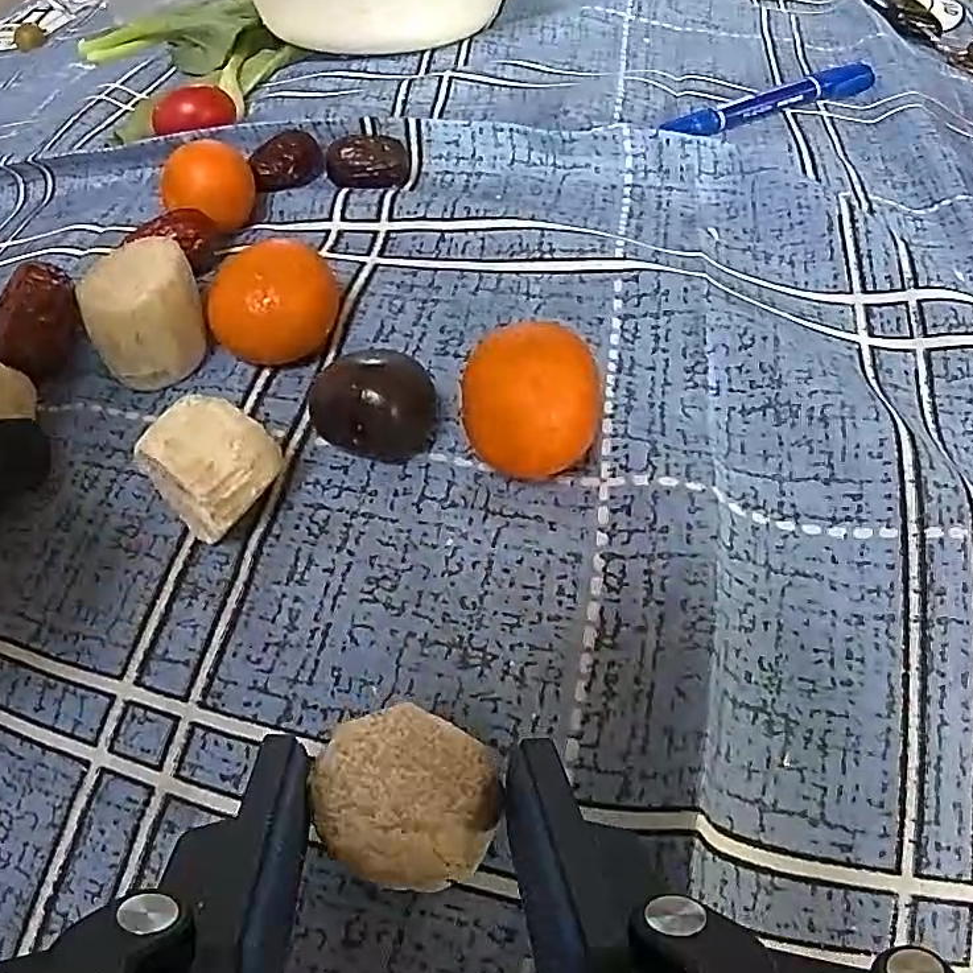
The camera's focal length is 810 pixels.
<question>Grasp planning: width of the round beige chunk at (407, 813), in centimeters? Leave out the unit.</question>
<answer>2.9</answer>
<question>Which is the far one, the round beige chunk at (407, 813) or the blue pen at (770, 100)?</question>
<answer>blue pen</answer>
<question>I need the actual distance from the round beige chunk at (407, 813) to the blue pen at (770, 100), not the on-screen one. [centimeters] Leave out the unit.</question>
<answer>29.2</answer>
